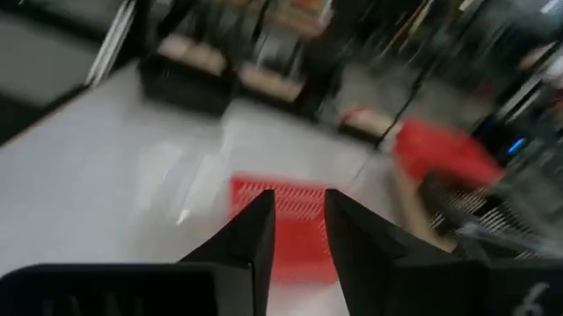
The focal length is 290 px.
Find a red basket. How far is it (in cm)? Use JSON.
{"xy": [302, 270], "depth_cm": 30.6}
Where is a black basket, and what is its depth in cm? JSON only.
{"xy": [185, 91], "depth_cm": 44.4}
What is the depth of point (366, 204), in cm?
45.8
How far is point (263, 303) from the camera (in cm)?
7.5
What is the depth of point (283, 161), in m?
0.469
